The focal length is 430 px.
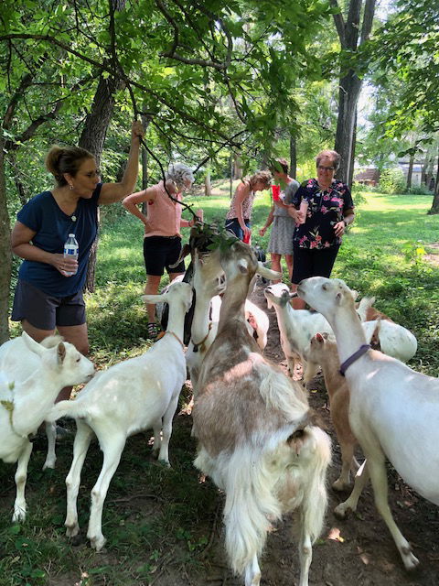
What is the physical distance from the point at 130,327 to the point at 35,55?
372 cm

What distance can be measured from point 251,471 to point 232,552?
42cm

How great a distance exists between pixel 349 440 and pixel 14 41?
726cm

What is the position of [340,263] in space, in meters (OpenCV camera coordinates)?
(2.94, -0.72, 10.48)

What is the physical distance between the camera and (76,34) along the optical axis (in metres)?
5.75

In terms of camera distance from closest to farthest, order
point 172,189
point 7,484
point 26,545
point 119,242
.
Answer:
point 26,545 → point 7,484 → point 172,189 → point 119,242

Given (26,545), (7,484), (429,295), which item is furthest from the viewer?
(429,295)

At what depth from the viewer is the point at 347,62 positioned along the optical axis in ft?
17.5

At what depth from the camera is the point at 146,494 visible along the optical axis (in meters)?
3.26

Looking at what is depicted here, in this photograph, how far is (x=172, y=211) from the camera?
5.83 m

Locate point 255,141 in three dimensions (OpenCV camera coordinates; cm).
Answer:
(27, -111, 318)

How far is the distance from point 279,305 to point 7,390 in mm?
3062

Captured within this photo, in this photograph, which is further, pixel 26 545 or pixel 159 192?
pixel 159 192

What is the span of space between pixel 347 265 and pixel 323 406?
20.1 feet

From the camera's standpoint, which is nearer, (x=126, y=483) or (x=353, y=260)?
(x=126, y=483)

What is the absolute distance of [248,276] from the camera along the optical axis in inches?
149

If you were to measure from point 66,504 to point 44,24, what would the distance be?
481 centimetres

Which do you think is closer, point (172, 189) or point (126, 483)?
point (126, 483)

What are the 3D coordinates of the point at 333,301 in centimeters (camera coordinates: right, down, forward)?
(91, 7, 345)

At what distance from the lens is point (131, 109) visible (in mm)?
6668

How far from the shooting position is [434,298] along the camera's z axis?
739 centimetres

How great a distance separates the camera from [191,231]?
4219mm

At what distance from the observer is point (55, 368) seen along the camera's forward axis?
9.89ft
